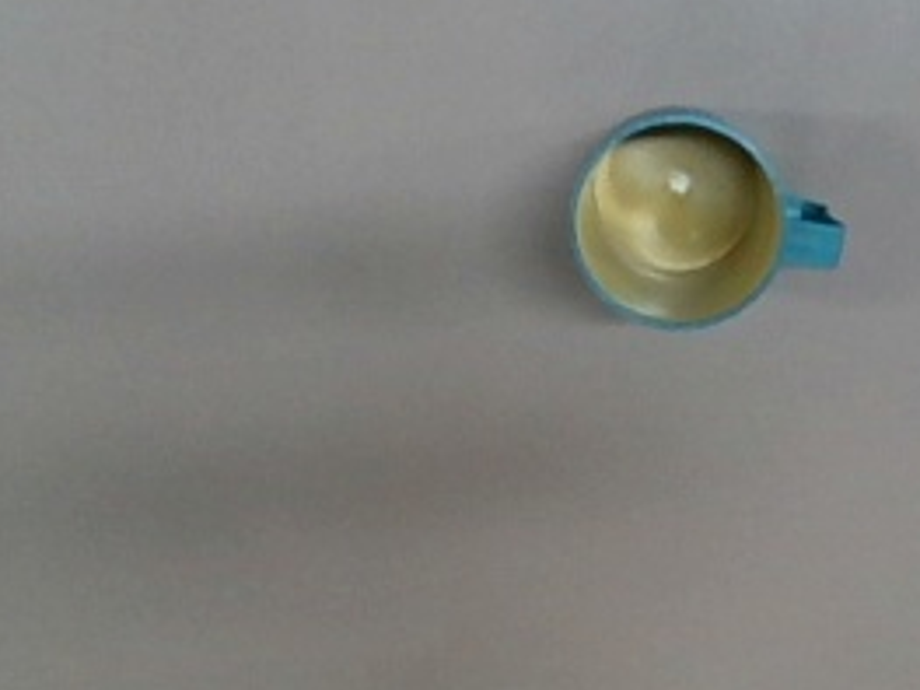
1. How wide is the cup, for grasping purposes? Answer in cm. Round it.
About 9 cm
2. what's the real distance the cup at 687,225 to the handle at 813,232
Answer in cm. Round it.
About 6 cm
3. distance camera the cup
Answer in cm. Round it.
About 60 cm
